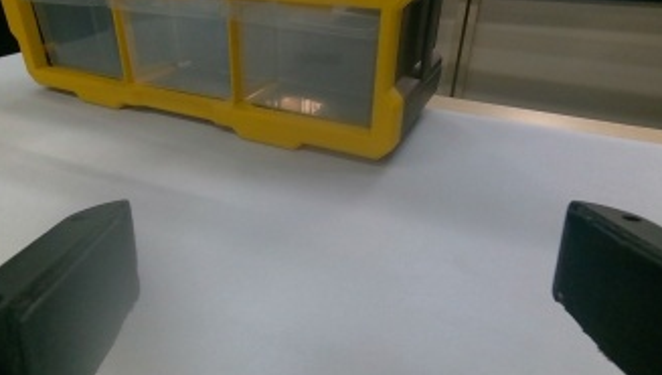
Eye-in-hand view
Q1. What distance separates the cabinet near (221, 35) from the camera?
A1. 33.7 cm.

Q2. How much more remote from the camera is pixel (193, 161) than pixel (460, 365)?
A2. 14.1 cm.

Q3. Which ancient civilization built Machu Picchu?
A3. The Inca

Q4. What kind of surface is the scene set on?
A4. A smooth, whitish flat surface

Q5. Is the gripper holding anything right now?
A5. No, it's holding nothing

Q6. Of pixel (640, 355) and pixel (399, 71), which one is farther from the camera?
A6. Pixel (399, 71).

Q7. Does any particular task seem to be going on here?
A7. No clear task is visible

